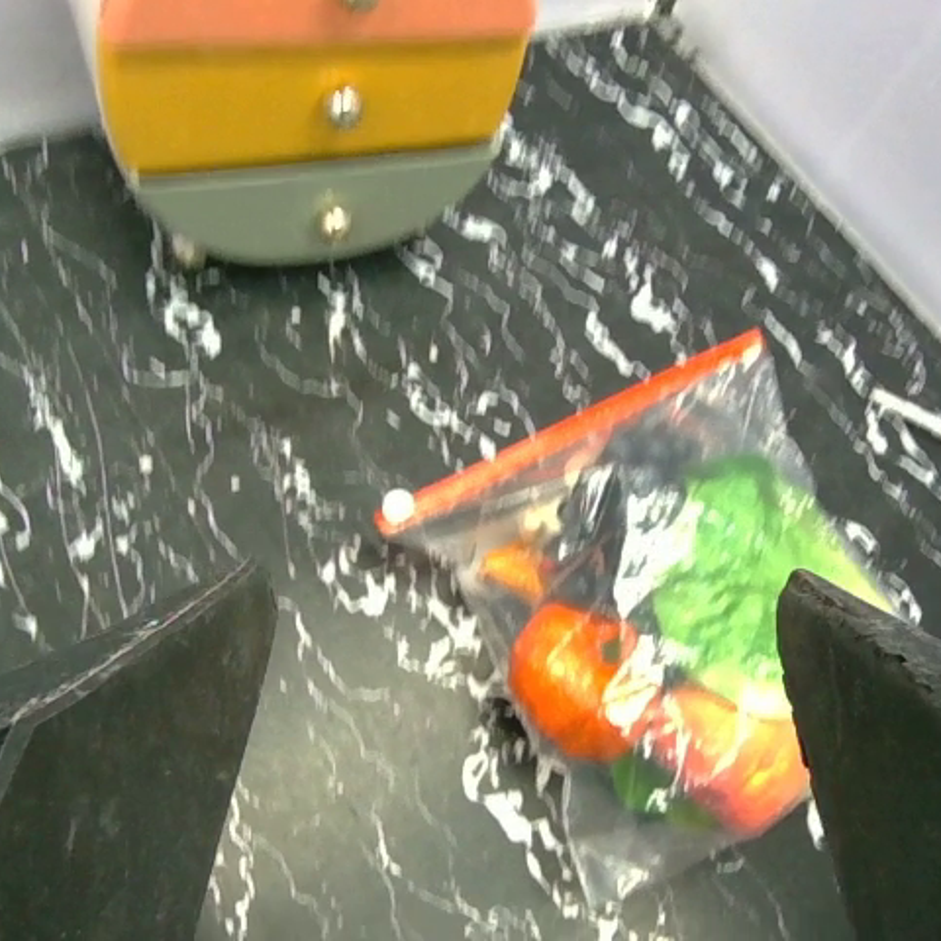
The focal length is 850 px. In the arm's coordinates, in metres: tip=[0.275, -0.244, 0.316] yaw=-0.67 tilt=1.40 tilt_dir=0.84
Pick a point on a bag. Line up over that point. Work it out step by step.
Bag: at (624, 534)
Spot straight below the gripper: (339, 819)
Error right in the image ≈ 0.118 m
Error up in the image ≈ 0.131 m
Image right, in the arm's axes = (cos(yaw), sin(yaw)) = (cos(-0.67), sin(-0.67)) = (0.784, -0.621)
Image up, in the arm's axes = (-sin(yaw), cos(yaw)) = (0.621, 0.784)
Move = error right × image right + error up × image up = 0.118 × (0.784, -0.621) + 0.131 × (0.621, 0.784) = (0.174, 0.029) m
Target = tip + move = (0.275, -0.244) + (0.174, 0.029) = (0.449, -0.215) m
Length of the move = √(0.174² + 0.029²) = 0.176 m
Lined up before the move (within 0.02 m)? 0.176 ≥ 0.02, so no
